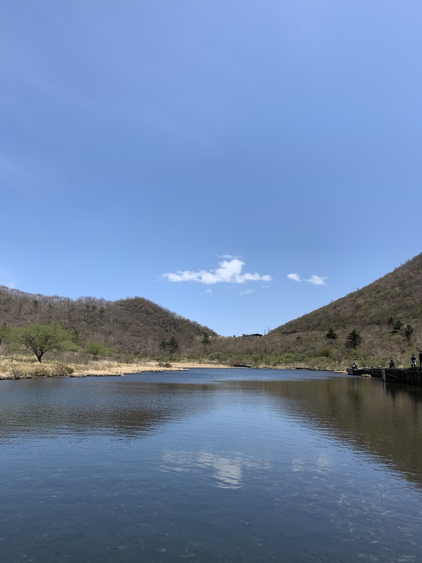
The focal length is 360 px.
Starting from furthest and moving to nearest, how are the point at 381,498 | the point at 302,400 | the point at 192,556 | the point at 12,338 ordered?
the point at 12,338 > the point at 302,400 > the point at 381,498 > the point at 192,556

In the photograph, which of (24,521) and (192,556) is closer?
(192,556)

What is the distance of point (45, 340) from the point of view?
64.2 m

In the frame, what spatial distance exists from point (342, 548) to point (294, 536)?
3.47 feet

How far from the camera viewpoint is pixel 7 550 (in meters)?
7.60

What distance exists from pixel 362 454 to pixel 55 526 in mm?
12379

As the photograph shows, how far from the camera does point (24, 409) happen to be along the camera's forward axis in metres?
25.1

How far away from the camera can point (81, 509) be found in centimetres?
962

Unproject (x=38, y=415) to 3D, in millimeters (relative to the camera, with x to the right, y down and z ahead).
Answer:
(-11247, 8743, 23125)

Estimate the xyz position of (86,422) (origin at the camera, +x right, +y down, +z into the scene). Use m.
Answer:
(-7.63, 8.58, 21.70)

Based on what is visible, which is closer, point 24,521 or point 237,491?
point 24,521

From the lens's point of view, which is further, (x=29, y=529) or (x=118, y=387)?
(x=118, y=387)

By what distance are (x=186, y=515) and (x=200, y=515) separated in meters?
0.36

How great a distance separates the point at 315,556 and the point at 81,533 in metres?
5.33

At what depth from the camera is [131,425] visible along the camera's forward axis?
20859mm

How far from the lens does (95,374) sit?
6384 cm

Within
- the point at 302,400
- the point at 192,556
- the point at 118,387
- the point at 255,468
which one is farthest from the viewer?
the point at 118,387

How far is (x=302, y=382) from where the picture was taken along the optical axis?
62.2 metres

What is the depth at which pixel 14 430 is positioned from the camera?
741 inches

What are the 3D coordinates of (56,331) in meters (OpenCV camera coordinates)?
(-28.94, 9.36, 66.62)

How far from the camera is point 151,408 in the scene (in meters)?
27.7

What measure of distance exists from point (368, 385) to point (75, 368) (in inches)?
2010

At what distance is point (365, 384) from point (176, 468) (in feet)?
173
